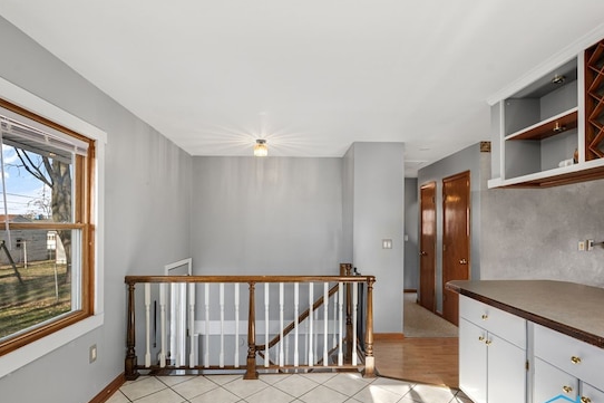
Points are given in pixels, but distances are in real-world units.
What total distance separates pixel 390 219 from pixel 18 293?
3.78m

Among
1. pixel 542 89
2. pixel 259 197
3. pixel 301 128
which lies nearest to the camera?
pixel 542 89

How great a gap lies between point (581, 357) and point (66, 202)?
324 centimetres

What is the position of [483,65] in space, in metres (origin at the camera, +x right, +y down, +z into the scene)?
(1.22, -0.91, 2.35)

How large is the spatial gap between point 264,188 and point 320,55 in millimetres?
3627

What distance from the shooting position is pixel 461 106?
3.17 metres

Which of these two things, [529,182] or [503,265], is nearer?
[529,182]

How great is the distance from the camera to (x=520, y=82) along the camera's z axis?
8.28 feet

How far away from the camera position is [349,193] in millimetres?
4811

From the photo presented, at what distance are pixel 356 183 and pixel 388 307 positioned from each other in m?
1.64

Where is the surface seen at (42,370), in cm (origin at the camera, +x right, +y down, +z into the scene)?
(-158, 103, 207)

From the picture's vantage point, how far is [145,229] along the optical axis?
371cm

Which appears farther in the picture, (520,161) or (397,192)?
(397,192)

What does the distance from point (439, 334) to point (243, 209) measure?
343 centimetres

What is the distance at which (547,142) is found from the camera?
2.81 meters

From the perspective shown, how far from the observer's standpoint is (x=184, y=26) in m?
1.89

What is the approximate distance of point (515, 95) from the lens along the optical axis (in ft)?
8.99

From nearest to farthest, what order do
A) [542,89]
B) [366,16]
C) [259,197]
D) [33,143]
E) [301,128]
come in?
[366,16]
[33,143]
[542,89]
[301,128]
[259,197]

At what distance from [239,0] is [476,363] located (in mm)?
2784

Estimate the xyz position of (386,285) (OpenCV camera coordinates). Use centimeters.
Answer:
(108, 108, 440)

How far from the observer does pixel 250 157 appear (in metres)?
5.66

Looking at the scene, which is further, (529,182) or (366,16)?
(529,182)

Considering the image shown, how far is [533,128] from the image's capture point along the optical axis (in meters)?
2.52
